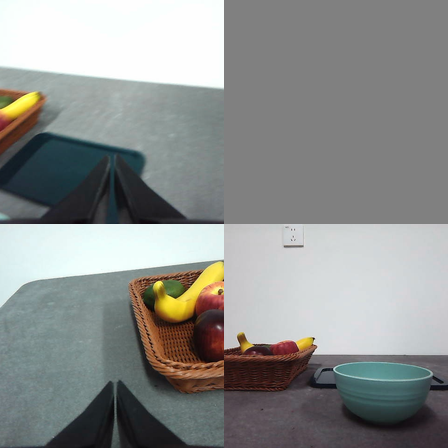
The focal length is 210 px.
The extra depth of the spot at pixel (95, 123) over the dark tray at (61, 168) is 13 centimeters.
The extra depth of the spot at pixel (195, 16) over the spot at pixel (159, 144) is 12 centimeters.
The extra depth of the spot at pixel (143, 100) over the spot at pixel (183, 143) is 17 centimeters.
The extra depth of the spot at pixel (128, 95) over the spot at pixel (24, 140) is 16 centimeters.
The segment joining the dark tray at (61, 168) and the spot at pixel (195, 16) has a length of 53 centimeters.
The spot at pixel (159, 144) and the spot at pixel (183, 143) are 5 centimeters apart.
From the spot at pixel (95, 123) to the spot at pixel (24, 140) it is 18 centimeters.
